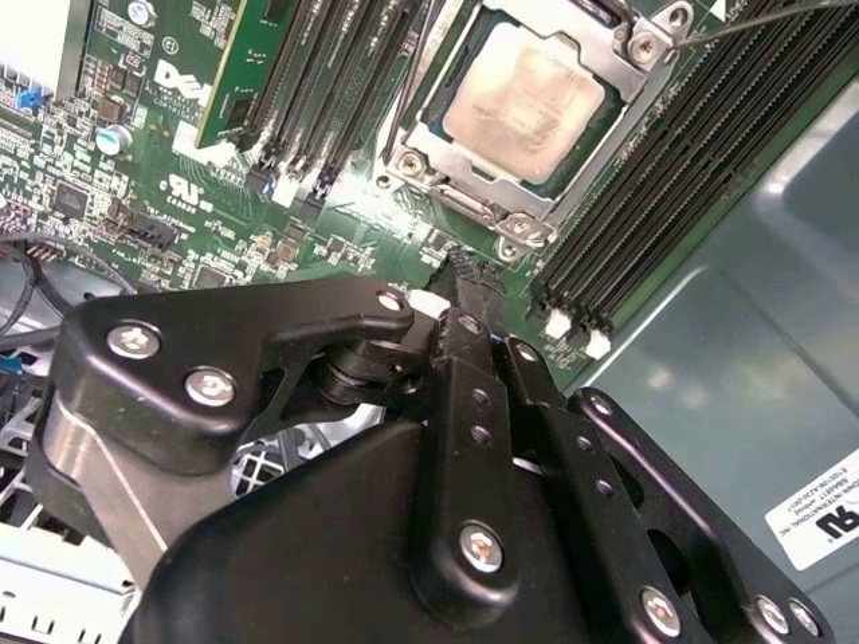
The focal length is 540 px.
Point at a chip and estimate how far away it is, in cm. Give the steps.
Position in the image: (526, 101)
Endpoints: (467, 71), (578, 137)
Apparent span = sqrt((578 - 467)^2 + (137 - 71)^2) = 129 px
Real span: about 4.3 cm
Depth = focal length * real span / apparent span = 540 * 4.3 / 129 = 18.0 cm
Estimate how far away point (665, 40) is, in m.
0.166
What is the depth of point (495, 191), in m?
0.191
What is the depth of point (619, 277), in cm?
21.6
